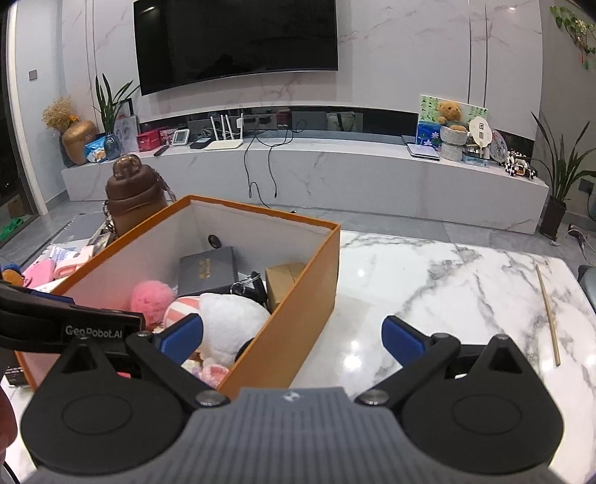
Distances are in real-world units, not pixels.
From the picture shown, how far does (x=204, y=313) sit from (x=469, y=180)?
4.388ft

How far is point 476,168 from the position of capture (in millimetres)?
1088

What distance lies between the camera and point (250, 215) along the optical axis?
1.055ft

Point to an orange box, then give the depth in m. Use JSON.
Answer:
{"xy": [298, 298], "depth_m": 0.214}

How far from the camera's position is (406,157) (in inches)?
46.17

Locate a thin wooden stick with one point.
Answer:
(548, 309)

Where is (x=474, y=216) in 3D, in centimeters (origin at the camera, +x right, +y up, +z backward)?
(92.4, 17.7, -120.7)

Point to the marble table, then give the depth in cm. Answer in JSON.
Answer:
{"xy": [447, 279], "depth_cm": 36.4}

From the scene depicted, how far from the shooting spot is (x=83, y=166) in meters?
1.62

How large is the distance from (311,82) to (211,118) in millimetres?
595

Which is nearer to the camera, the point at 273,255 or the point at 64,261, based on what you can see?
the point at 273,255

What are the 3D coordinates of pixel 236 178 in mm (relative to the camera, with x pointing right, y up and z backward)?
(-297, 380, -1414)

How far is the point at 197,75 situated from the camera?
1.26m

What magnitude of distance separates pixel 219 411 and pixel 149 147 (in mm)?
1941

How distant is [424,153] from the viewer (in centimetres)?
119.1

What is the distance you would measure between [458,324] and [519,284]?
0.17 m

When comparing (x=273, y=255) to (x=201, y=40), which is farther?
(x=201, y=40)

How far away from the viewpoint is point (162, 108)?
1518mm

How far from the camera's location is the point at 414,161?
3.782 feet

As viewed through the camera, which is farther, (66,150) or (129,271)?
(66,150)
